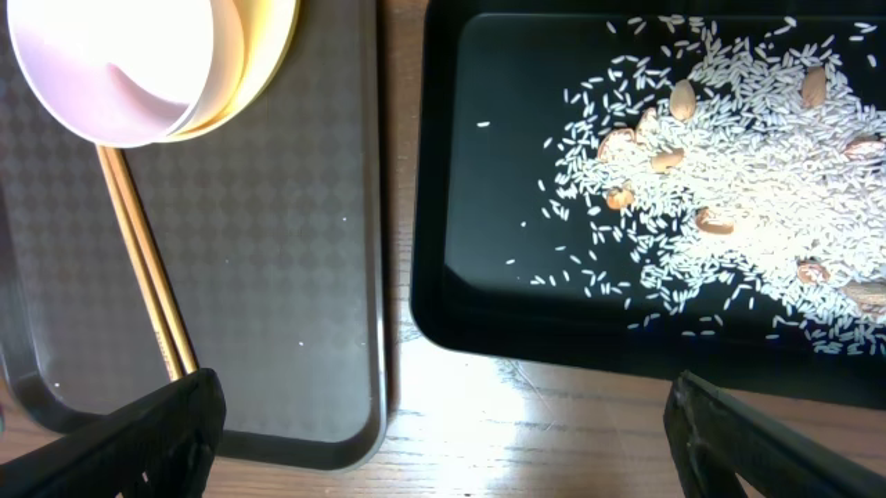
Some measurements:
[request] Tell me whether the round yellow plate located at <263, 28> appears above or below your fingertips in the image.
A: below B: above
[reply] B
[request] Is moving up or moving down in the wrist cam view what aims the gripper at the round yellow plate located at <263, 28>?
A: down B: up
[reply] B
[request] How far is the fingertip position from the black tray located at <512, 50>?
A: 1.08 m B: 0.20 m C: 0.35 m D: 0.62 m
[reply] B
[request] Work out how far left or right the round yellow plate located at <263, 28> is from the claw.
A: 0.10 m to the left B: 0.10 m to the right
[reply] A
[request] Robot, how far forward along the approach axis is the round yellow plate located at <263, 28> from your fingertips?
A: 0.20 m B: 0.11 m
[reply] A
